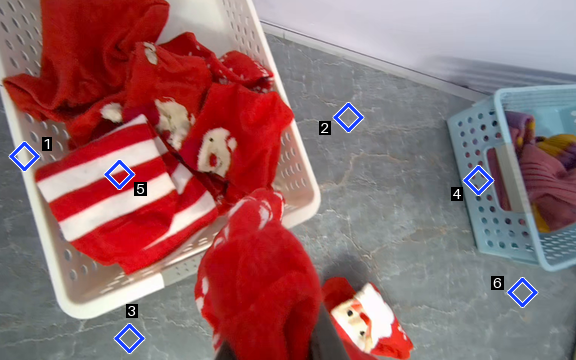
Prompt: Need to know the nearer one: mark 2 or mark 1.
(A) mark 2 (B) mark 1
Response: B

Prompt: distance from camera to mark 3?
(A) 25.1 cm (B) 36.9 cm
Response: A

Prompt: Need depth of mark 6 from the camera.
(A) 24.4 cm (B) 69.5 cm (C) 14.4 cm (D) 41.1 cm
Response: D

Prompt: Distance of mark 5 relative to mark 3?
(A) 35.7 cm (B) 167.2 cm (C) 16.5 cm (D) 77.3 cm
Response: C

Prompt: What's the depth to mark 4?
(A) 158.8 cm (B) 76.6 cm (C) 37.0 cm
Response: C

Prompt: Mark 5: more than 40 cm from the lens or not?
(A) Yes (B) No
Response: B

